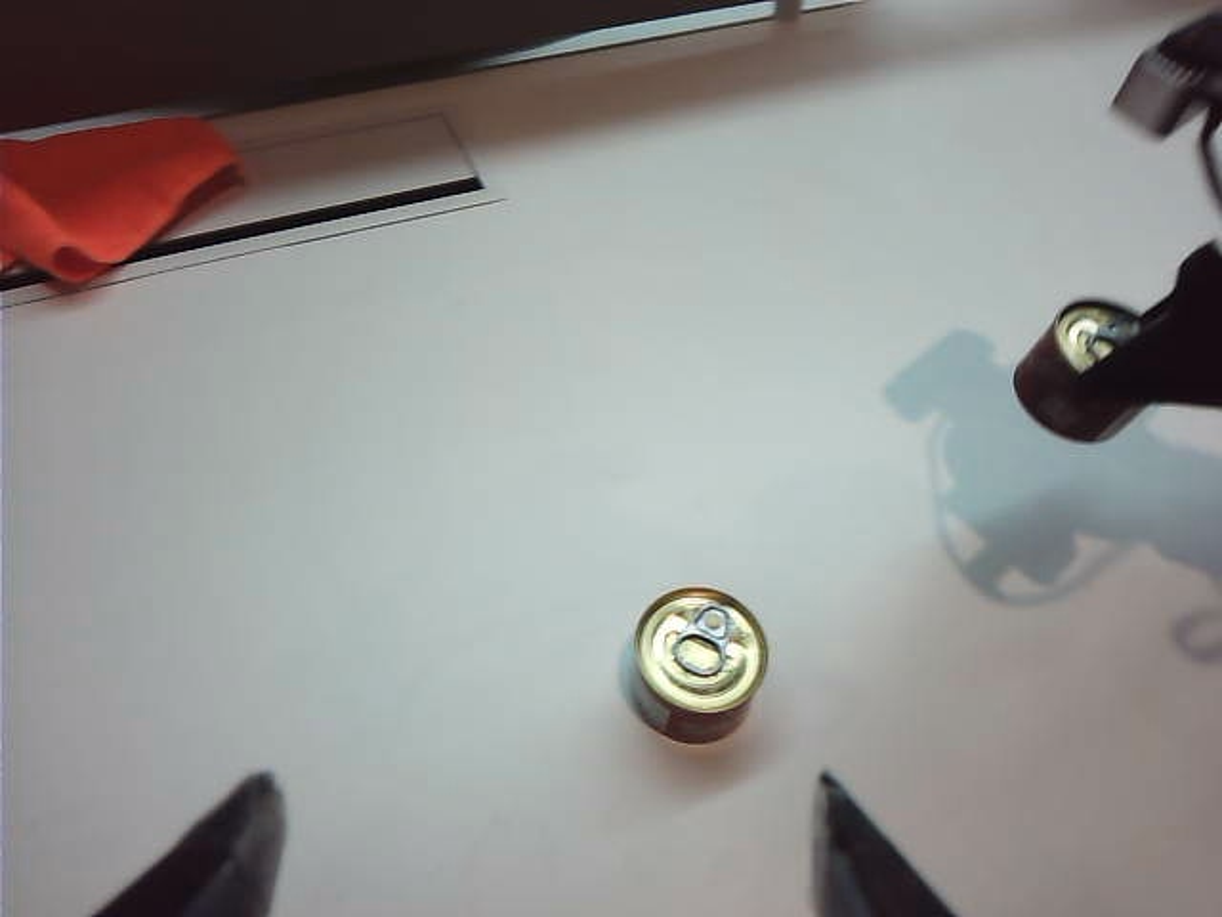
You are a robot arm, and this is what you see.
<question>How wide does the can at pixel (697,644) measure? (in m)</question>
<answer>0.050 m</answer>
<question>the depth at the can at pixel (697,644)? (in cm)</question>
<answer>32.7 cm</answer>
